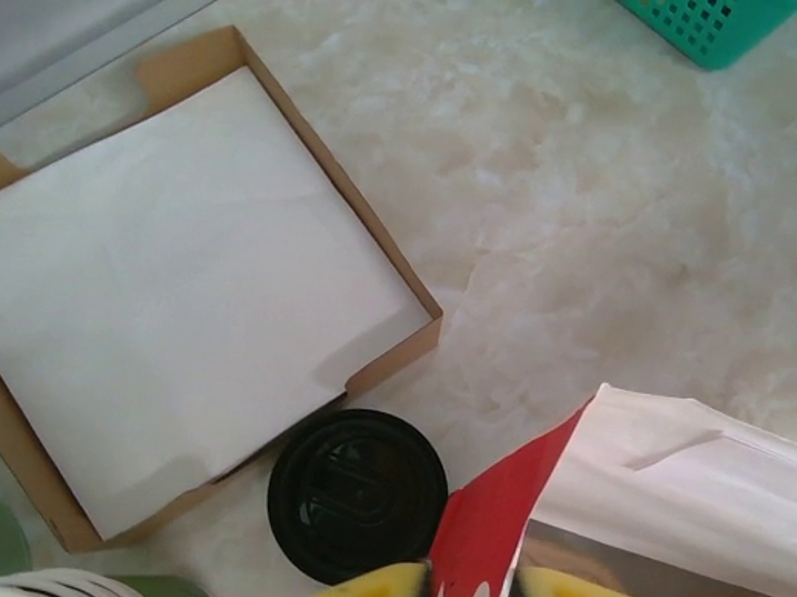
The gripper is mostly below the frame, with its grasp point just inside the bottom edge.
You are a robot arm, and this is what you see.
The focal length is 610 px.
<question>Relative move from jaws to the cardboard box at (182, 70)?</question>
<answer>left: 166 mm; up: 78 mm; forward: 311 mm</answer>
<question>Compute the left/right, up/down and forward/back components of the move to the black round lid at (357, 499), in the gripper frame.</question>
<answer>left: 60 mm; down: 127 mm; forward: 188 mm</answer>
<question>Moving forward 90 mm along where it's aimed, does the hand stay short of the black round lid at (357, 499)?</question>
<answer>yes</answer>
